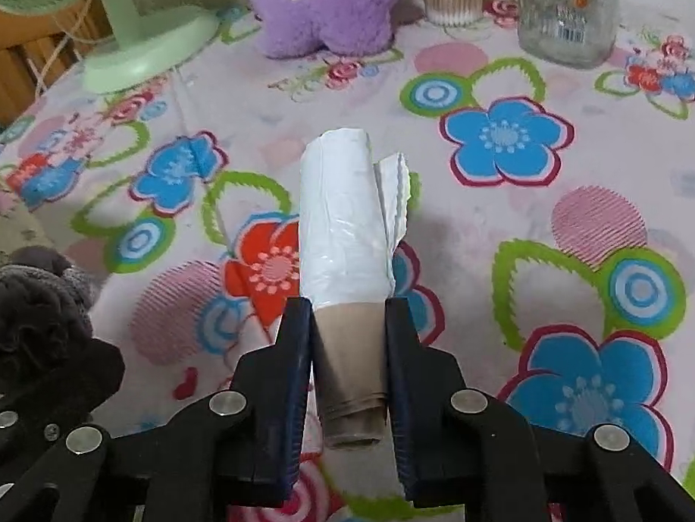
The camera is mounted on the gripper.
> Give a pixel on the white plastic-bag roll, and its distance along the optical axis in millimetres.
column 345, row 222, 134 millimetres
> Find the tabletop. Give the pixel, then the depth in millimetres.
column 576, row 169, 246 millimetres
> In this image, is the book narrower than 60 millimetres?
no book visible
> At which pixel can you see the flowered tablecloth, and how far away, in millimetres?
column 614, row 161, 244 millimetres
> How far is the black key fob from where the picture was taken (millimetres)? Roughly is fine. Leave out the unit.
black key fob not found
